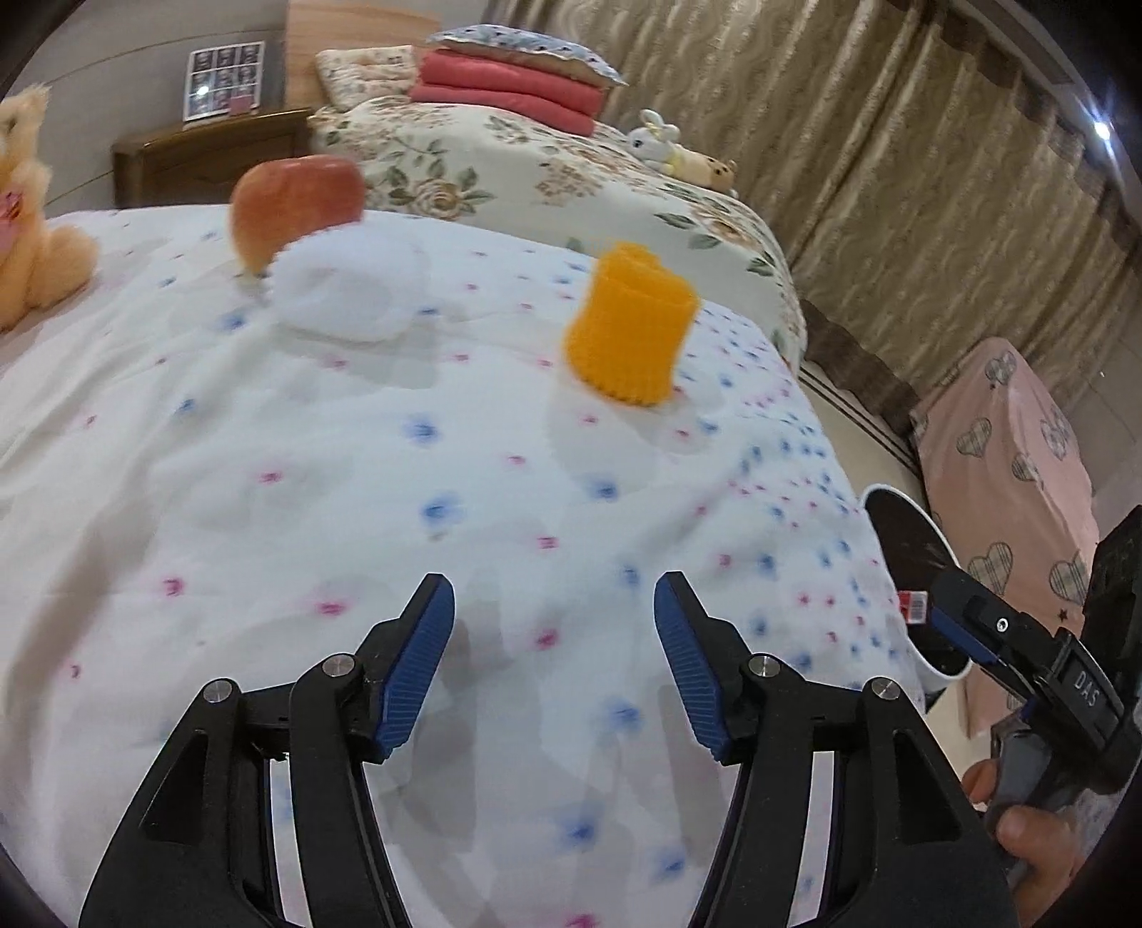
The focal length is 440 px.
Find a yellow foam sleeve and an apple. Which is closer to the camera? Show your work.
Yellow foam sleeve: pixel (628, 330), depth ≈ 20.3 cm
Apple: pixel (283, 201), depth ≈ 17.6 cm
Compare the depths: 17.6 < 20.3
Closer: apple
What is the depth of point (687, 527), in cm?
18.7
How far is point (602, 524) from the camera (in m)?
0.176
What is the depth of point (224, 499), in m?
0.126
